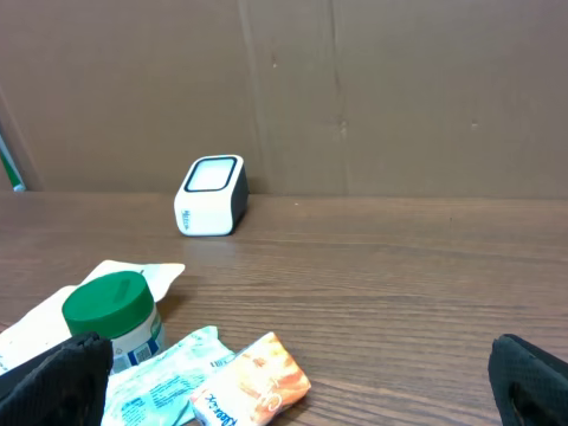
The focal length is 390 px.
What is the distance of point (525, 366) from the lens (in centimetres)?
7.9

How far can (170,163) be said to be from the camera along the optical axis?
779 millimetres

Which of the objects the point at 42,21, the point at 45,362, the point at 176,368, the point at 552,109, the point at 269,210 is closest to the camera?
the point at 45,362

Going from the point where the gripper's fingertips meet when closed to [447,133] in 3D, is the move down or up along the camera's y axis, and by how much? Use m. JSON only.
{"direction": "up", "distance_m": 0.152}

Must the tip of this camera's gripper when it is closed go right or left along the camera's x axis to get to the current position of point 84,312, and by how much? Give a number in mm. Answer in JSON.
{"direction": "left", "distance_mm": 160}

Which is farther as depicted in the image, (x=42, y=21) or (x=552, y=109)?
(x=42, y=21)

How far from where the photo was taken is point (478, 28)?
0.478 metres

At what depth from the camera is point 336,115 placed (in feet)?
1.977

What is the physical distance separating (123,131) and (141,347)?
1.908ft

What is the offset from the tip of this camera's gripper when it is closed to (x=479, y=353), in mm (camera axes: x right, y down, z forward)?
(159, 83, 216)

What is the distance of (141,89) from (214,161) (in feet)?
0.767

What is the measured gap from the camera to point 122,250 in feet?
1.926

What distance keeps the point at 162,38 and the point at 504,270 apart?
63.2 cm

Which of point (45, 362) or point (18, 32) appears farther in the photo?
point (18, 32)

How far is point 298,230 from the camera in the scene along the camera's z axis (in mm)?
563

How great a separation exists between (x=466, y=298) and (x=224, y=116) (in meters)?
0.493

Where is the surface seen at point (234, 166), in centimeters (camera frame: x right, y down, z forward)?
(-7.6, -7.4, 61.0)

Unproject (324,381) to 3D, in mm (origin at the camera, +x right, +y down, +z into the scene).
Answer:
(34, 138, 312)

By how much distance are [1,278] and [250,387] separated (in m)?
0.471

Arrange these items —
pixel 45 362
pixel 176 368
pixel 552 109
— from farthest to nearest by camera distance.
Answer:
pixel 552 109 → pixel 176 368 → pixel 45 362

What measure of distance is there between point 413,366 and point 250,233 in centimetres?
32.1

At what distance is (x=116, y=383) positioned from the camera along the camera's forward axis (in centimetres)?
30.1

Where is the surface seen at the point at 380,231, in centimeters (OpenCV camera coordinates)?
(13.4, 2.5, 52.3)

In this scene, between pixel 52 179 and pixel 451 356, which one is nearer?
pixel 451 356

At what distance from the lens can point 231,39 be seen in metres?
0.616

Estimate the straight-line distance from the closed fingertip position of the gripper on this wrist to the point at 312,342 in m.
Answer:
0.274

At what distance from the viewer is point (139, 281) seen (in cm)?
33.9
